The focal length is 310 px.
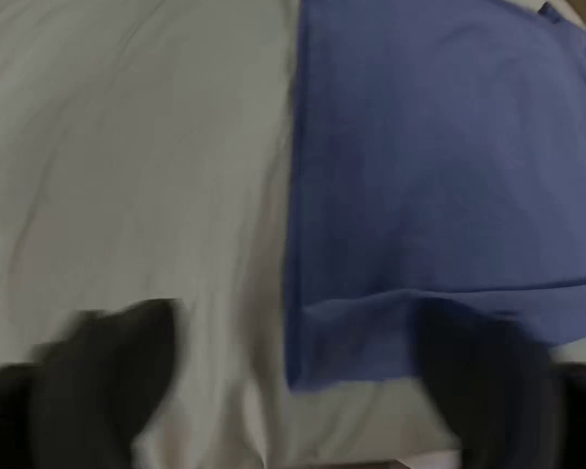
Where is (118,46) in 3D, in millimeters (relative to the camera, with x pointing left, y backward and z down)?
(146, -196, -146)

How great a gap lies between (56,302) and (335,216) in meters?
0.169

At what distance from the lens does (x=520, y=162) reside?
8.30 inches

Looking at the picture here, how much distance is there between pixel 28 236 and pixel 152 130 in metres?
0.107

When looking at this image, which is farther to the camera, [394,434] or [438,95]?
[438,95]

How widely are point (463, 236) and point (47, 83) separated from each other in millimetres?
331

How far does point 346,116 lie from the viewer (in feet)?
0.655

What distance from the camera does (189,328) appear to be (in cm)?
15.2

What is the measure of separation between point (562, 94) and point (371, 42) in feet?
0.915

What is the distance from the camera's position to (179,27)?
209 mm

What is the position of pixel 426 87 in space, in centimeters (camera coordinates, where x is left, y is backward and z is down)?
(-11.0, -21.8, -11.6)

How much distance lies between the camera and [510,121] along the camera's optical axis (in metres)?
0.225

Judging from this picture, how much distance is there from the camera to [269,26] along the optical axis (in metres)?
0.220

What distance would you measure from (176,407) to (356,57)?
0.269 metres

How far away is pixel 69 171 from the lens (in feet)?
0.537

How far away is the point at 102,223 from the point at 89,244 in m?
0.014

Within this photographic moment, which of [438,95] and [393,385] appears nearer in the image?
[393,385]

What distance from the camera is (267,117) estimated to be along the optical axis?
0.194 meters

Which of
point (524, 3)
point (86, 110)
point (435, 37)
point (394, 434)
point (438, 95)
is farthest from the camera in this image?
point (524, 3)

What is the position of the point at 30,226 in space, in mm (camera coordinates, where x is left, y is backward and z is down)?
(163, -150, 4)

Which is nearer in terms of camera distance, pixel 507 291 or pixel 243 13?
pixel 507 291

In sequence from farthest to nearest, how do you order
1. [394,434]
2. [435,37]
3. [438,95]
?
[435,37] → [438,95] → [394,434]

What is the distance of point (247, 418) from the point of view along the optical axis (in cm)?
14.4
